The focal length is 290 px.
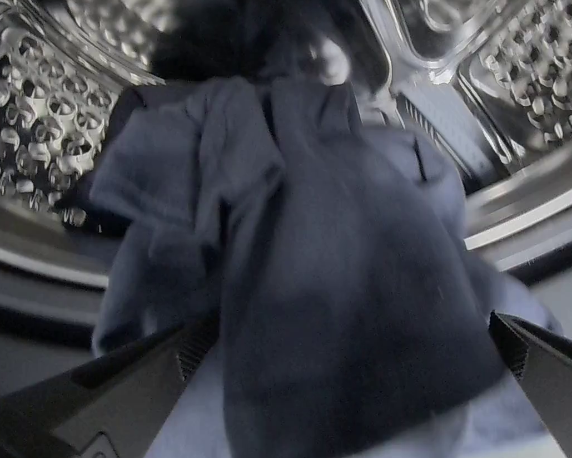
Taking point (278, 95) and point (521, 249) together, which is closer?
point (521, 249)

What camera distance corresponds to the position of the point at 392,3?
7.74 inches

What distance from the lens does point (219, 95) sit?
0.444 ft

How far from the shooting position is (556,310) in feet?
0.269

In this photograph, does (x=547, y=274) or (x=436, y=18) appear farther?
(x=436, y=18)

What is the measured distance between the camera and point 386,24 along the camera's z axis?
21.8 cm

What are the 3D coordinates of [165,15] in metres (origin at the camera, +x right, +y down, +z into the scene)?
(-0.119, -0.185, 0.214)

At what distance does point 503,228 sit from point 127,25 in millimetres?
332

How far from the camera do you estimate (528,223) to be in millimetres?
97

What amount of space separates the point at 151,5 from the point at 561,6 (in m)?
0.370

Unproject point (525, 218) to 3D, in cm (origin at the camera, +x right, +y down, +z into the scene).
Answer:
(10.2, 0.0, 9.8)

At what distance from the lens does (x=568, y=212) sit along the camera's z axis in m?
0.084

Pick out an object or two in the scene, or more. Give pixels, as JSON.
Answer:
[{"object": "clothes", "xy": [337, 284]}]

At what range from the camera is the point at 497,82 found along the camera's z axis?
0.681 ft

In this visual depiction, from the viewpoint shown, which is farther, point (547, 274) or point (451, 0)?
point (451, 0)

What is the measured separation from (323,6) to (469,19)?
6.33 inches

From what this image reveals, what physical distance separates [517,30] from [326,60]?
200 millimetres

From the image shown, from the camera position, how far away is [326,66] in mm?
264
